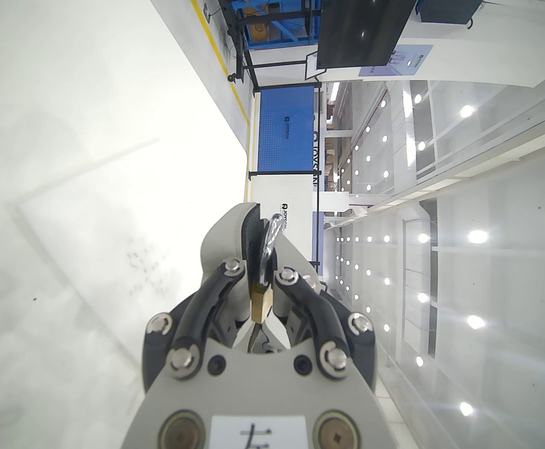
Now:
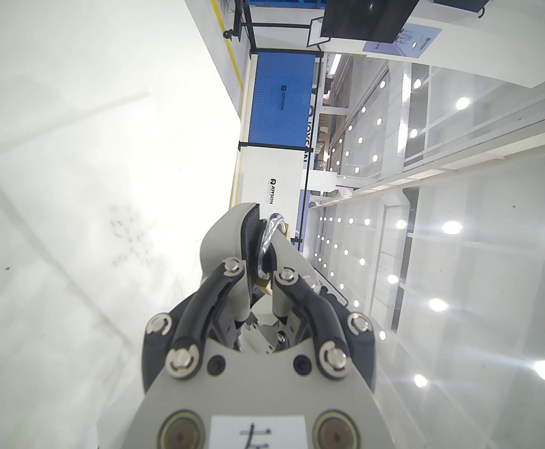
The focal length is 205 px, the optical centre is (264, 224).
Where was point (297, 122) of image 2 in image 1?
[303, 148]
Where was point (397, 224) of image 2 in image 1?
[419, 238]
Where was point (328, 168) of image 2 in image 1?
[339, 188]
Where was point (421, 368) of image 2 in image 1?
[466, 395]
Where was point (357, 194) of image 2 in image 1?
[373, 211]
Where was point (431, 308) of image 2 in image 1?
[469, 326]
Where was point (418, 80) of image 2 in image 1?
[418, 95]
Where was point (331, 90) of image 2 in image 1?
[333, 115]
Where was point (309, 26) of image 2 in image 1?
[305, 61]
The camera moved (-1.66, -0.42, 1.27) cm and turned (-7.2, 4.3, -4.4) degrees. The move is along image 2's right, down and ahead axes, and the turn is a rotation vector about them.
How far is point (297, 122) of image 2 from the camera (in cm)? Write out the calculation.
In image 1: (303, 148)
Lens distortion: small
Without the rotation = (303, 148) rotated by (7.2, -4.3, 4.4) degrees = (296, 121)
Disparity in x = 296 - 297 = -1 px, too small to triangulate
Estimated depth ≈ 293.9 cm
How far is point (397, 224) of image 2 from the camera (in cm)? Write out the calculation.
In image 1: (419, 238)
Lens distortion: small
Without the rotation = (419, 238) rotated by (7.2, -4.3, 4.4) degrees = (395, 223)
Disparity in x = 395 - 397 = -2 px, too small to triangulate
Estimated depth ≈ 643.2 cm
